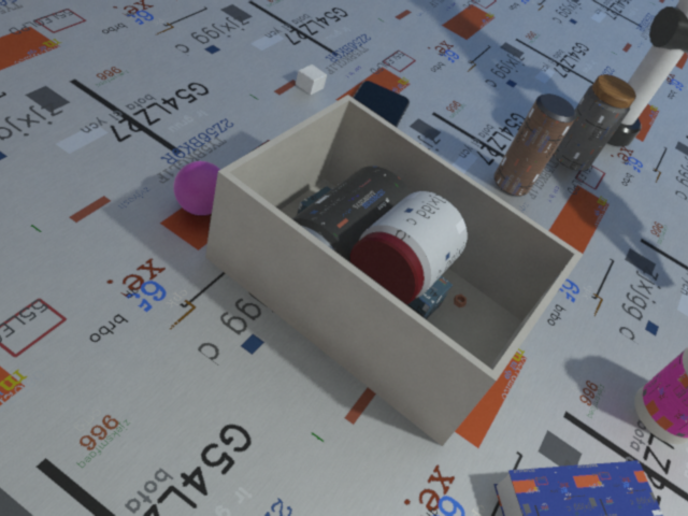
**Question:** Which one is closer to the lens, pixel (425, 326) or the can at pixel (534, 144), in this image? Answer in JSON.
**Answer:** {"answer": "pixel (425, 326)"}

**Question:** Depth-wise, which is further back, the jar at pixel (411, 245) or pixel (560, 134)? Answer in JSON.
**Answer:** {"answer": "pixel (560, 134)"}

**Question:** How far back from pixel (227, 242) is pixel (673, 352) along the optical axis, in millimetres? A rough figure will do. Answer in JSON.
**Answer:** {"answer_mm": 119}

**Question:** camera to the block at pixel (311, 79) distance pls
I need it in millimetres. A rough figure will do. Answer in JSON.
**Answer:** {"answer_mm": 891}

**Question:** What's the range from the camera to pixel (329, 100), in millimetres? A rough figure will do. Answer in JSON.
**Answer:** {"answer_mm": 910}

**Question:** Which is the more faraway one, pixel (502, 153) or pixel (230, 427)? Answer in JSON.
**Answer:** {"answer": "pixel (502, 153)"}

